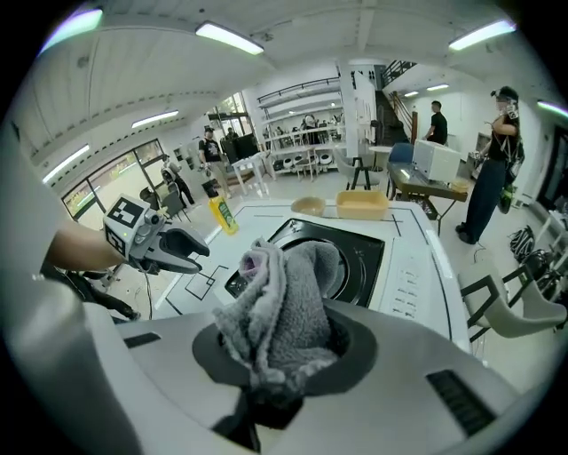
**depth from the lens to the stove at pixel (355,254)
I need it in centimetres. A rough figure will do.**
21

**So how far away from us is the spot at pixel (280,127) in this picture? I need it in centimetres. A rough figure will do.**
328

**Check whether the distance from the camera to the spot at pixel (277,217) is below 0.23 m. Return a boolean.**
false

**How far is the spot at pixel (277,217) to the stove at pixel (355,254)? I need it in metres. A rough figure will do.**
0.35

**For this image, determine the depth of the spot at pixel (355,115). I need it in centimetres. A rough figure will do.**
218

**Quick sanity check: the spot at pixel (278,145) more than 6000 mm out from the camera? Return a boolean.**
false

